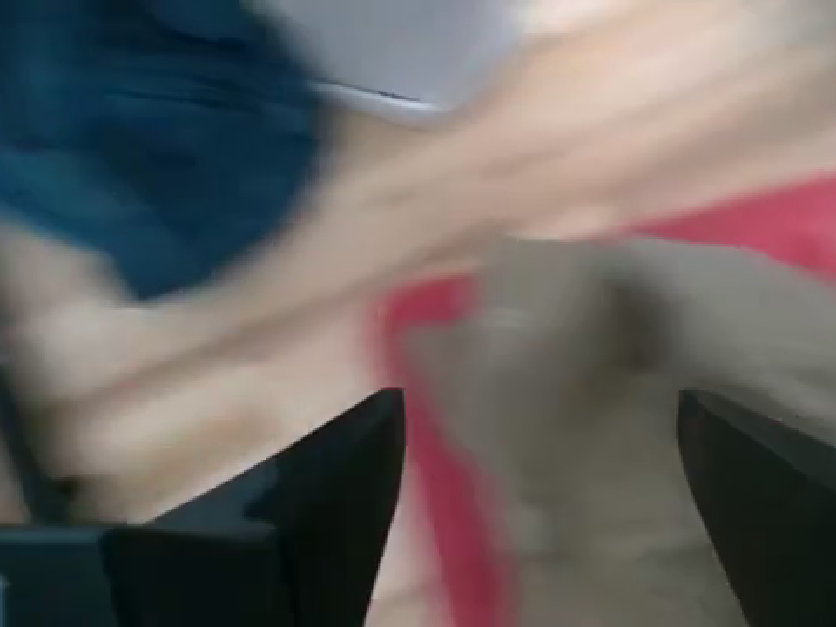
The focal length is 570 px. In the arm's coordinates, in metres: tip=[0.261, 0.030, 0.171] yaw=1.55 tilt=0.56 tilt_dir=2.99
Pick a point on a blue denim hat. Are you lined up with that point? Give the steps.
Blue denim hat: at (143, 150)
Going straight down, the gripper lands at: (501, 426)
Error right in the image ≈ -0.181 m
Error up in the image ≈ 0.141 m
Image right, in the arm's axes = (cos(yaw), sin(yaw)) = (cos(1.55), sin(1.55)) = (0.021, 1.000)
Image up, in the arm's axes = (-sin(yaw), cos(yaw)) = (-1.000, 0.021)
Move = error right × image right + error up × image up = -0.181 × (0.021, 1.000) + 0.141 × (-1.000, 0.021) = (-0.145, -0.178) m
Target = tip + move = (0.261, 0.030) + (-0.145, -0.178) = (0.116, -0.148) m
Distance to move = √((-0.145)² + (-0.178)²) = 0.230 m
Lined up (within 0.02 m)? 0.230 ≥ 0.02, so no
